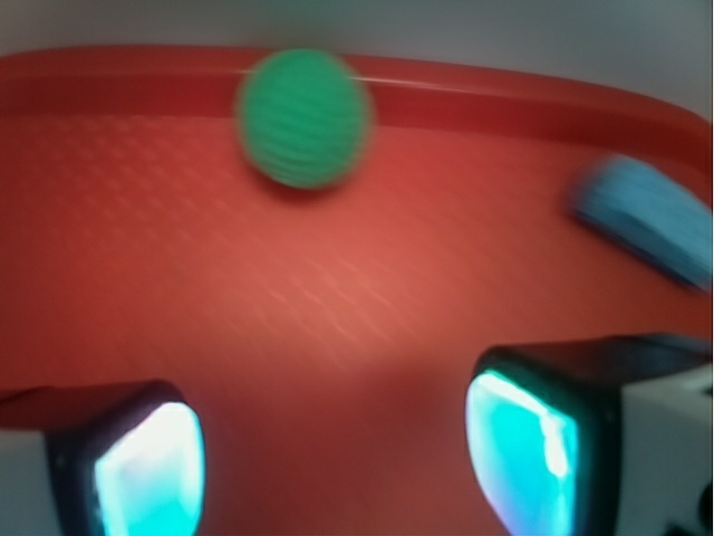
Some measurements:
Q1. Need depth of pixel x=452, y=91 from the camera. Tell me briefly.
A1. Pixel x=452, y=91 has a depth from the camera of 13.4 centimeters.

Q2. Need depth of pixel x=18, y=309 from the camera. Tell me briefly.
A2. Pixel x=18, y=309 has a depth from the camera of 11.7 centimeters.

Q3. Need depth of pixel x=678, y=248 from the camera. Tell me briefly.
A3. Pixel x=678, y=248 has a depth from the camera of 12.8 centimeters.

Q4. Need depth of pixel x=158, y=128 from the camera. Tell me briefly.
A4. Pixel x=158, y=128 has a depth from the camera of 13.2 centimeters.

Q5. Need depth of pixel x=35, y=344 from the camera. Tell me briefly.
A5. Pixel x=35, y=344 has a depth from the camera of 11.6 centimeters.

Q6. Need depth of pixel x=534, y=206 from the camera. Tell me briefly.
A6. Pixel x=534, y=206 has a depth from the camera of 14.3 centimeters.

